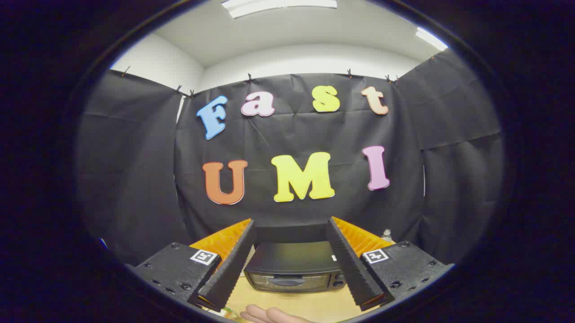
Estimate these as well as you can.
- If I'm looking through this camera, how far away is the black toaster oven at pixel [294, 267]?
- ~33.5 cm.
- does the camera sit more than 40 cm from the spot at [267, 156]
- Yep.
- Find the distance between the spot at [363, 215] and the camera.
- ~69.4 cm.
- For this image, is the spot at [413, 171] less than 30 cm away from the camera?
- Nope.
- I'd like to know the distance between the black toaster oven at pixel [294, 267] and the spot at [221, 141].
- ~83.8 cm.
- depth of the spot at [221, 141]
- ~82.7 cm.
- How far into the scene is the spot at [215, 211], counting from the camera?
- ~74.1 cm.
- Give me the range from the camera to the spot at [310, 260].
- ~36.5 cm.
